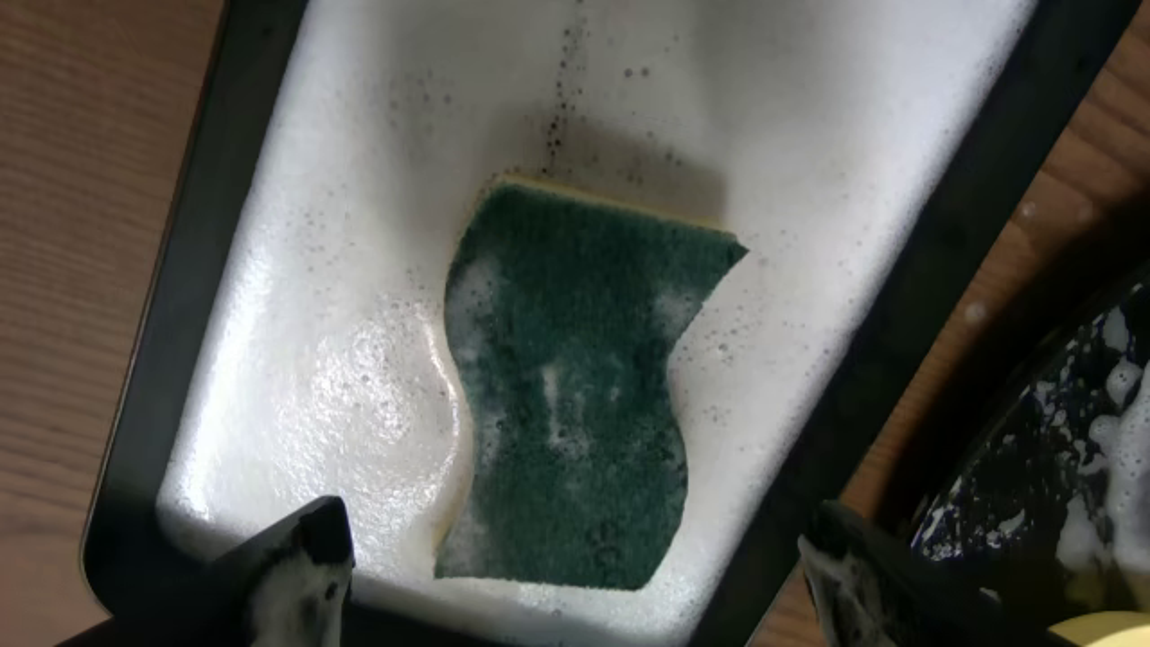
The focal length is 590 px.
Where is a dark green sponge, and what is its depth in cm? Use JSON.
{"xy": [575, 414], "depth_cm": 16.3}
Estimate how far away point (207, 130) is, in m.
0.137
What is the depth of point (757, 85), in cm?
16.4
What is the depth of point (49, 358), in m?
0.173
